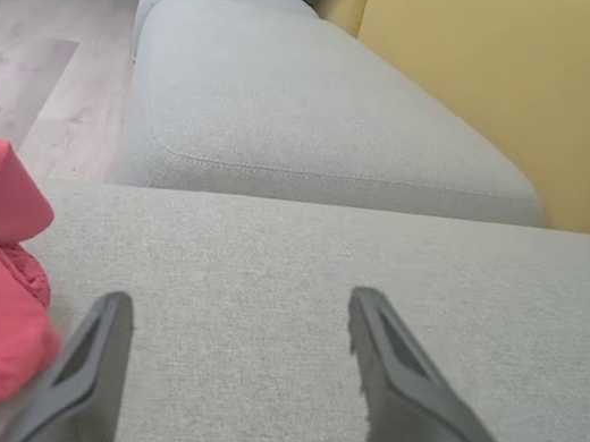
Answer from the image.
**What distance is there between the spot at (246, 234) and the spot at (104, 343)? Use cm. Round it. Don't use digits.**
thirty-three centimetres

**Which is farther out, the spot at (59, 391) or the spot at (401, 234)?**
the spot at (401, 234)

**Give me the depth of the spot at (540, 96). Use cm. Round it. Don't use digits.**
eighty-eight centimetres

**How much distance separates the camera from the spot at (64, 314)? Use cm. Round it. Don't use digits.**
twenty-nine centimetres

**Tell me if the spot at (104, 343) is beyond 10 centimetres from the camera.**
no

